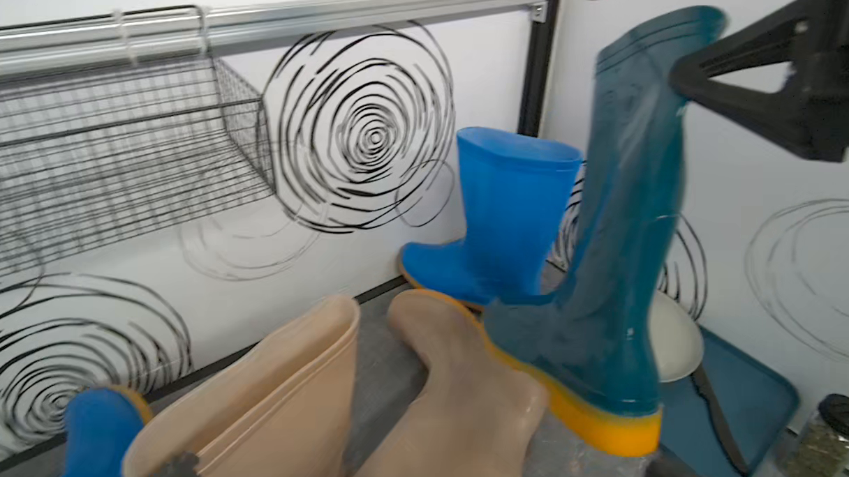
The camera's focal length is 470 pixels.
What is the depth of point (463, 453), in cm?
47.0
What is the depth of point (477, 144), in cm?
60.1
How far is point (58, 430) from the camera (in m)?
0.58
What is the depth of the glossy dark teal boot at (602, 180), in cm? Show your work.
Actual size ~ 25.4 cm
Edge pixels: (564, 422), (626, 34)
Apparent size = sqrt((626 - 564)**2 + (422 - 34)**2) = 393 px
Distance from the camera = focal length * actual size / apparent size = 470 * 25.4 / 393 = 30.4 cm
